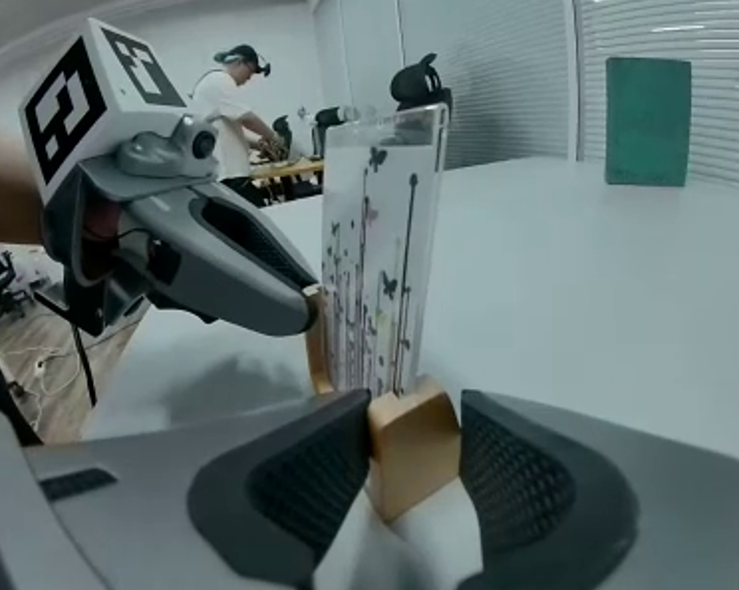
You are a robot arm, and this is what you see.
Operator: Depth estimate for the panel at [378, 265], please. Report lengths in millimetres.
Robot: Looks like 112 mm.
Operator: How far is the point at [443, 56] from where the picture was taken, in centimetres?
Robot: 112.3 cm from the camera.
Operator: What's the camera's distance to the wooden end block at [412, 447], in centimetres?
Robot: Its depth is about 11.3 cm.
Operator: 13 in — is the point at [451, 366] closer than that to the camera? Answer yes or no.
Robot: yes
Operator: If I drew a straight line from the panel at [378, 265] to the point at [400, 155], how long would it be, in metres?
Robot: The distance is about 0.041 m.
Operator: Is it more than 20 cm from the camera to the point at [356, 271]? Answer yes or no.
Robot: no
